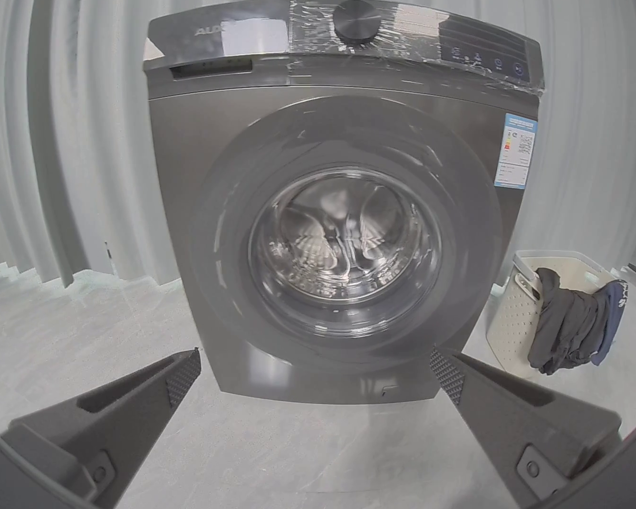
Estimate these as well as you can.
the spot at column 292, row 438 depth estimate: 54 cm.
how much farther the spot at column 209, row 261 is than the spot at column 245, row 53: 13 cm.
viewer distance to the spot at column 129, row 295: 94 cm.
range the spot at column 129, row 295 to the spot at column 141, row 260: 20 cm.
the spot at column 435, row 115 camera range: 28 cm.
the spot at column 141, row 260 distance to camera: 105 cm.
